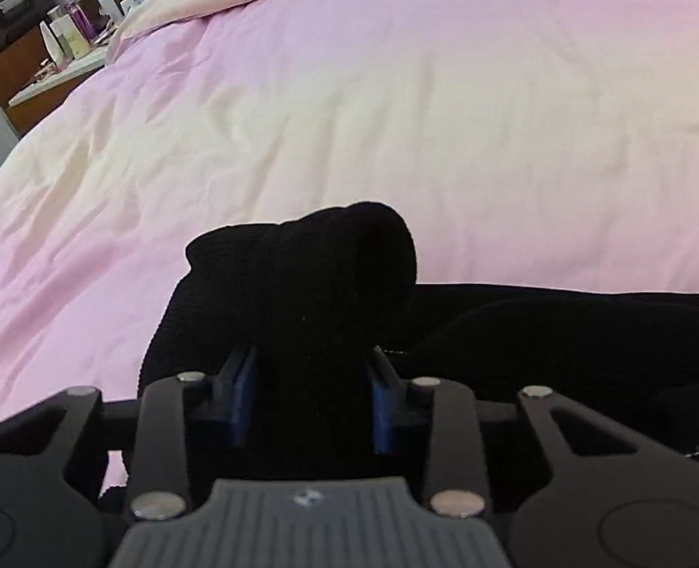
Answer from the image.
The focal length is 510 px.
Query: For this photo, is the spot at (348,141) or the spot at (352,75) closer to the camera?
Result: spot at (348,141)
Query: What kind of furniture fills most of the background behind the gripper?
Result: A bed
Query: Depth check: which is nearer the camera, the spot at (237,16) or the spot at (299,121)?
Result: spot at (299,121)
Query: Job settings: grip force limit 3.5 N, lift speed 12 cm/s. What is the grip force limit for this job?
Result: 3.5 N
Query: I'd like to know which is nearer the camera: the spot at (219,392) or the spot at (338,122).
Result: spot at (219,392)
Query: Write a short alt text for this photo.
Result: A robot gripper's jaws around a black ribbed garment, with pastel fabric behind it.
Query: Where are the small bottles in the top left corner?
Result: The bottles are on top of a piece of wooden furniture.
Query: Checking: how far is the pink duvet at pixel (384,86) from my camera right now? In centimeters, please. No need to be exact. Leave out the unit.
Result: 42
